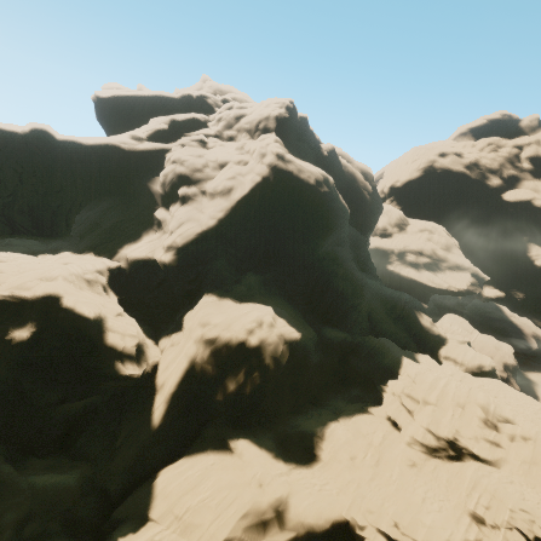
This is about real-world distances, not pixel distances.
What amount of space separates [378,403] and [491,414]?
27.0 feet

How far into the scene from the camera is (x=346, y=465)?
2485 cm

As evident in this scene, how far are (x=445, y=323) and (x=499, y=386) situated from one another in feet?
118

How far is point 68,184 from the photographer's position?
45.4m

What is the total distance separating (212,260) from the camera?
36128 millimetres

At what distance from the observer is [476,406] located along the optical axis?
27127 millimetres

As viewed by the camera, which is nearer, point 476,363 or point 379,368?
point 379,368

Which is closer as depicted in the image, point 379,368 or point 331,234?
point 379,368

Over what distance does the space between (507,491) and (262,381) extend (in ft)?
52.8

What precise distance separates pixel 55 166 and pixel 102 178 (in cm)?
500

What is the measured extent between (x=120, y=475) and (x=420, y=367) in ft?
77.6

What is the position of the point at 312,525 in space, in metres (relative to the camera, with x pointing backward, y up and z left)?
(-21.31, -13.84, -2.40)

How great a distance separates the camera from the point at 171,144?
4826 cm

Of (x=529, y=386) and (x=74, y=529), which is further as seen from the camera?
(x=529, y=386)

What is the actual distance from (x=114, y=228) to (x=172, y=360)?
56.0 ft

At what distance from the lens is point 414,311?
52.6 metres

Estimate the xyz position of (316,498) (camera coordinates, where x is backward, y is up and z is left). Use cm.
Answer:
(-2255, -1308, -275)

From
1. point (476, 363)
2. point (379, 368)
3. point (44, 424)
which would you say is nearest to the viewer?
point (44, 424)

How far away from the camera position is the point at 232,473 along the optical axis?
2366cm

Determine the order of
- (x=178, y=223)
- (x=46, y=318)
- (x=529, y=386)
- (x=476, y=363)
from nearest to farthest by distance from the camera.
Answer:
(x=46, y=318)
(x=178, y=223)
(x=476, y=363)
(x=529, y=386)

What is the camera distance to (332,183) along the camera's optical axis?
151 ft

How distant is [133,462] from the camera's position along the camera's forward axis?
25.2 metres

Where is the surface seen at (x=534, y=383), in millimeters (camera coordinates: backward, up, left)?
(-66866, -20376, -48033)
